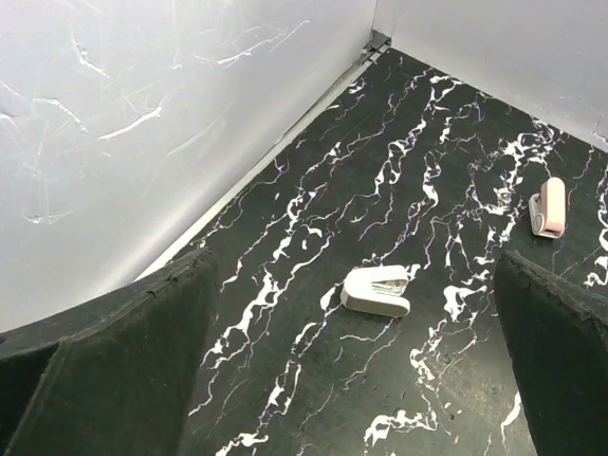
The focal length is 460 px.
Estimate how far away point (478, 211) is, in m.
0.543
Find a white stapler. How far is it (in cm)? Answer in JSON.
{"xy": [372, 284], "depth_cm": 43.3}
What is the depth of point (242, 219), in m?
0.482
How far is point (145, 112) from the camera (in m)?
0.353
